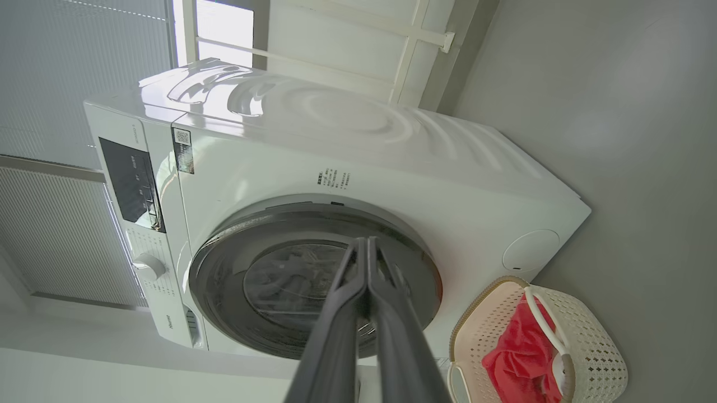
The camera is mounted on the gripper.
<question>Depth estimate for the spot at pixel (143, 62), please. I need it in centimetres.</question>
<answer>Relative to the camera, the spot at pixel (143, 62) sits at a depth of 112.0 centimetres.</answer>
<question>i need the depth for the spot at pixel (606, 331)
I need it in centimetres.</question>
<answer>From where the picture was taken, the spot at pixel (606, 331) is about 40.7 centimetres away.</answer>
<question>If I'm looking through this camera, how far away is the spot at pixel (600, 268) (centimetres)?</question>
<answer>The range from the camera to the spot at pixel (600, 268) is 43.9 centimetres.</answer>
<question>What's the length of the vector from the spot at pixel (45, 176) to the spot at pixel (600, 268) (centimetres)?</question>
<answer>A straight line from the spot at pixel (45, 176) to the spot at pixel (600, 268) would be 219.3 centimetres long.</answer>
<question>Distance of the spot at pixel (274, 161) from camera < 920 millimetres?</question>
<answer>Yes.</answer>
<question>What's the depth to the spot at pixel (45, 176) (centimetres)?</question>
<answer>From the viewpoint of this photo, the spot at pixel (45, 176) is 133.0 centimetres away.</answer>
